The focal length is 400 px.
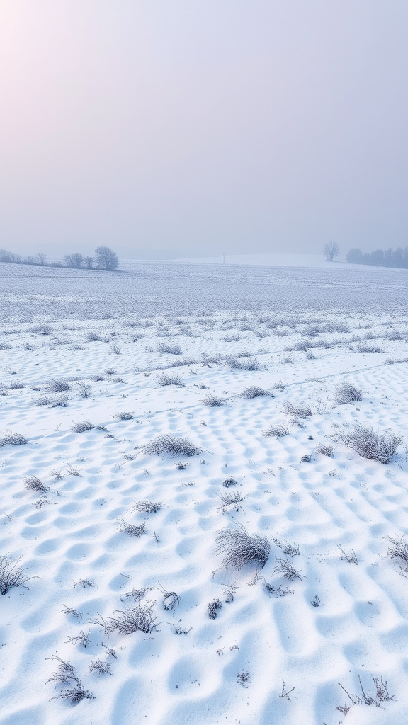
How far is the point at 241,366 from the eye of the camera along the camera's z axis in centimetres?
1227

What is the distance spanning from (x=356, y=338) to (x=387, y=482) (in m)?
14.1

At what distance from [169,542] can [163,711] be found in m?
1.65

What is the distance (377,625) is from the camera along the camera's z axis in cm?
315

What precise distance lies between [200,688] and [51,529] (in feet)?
7.88

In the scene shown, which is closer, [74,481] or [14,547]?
[14,547]

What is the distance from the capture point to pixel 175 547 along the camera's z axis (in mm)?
4113

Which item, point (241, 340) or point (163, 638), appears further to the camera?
point (241, 340)

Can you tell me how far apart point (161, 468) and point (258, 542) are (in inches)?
87.9

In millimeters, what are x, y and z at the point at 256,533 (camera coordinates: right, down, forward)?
(543, 1783, 4152)

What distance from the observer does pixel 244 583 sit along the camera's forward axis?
11.9 ft

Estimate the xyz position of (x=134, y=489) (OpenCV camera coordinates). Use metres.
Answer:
(-0.90, 1.66, 5.21)

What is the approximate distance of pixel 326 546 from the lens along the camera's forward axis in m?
4.08

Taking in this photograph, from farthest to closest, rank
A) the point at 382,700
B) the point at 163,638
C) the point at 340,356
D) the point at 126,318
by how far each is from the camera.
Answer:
1. the point at 126,318
2. the point at 340,356
3. the point at 163,638
4. the point at 382,700

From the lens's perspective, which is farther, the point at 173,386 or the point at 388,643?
the point at 173,386

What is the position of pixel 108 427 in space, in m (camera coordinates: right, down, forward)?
(-1.79, 1.21, 7.42)

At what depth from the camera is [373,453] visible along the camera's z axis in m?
5.79

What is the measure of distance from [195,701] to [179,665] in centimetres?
27

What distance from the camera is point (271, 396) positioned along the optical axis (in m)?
9.28

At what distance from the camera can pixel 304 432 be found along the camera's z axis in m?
7.00

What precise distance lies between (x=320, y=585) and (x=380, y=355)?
40.6ft

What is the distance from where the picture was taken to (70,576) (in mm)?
3732

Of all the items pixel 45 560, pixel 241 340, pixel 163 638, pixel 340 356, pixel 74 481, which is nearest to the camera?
pixel 163 638
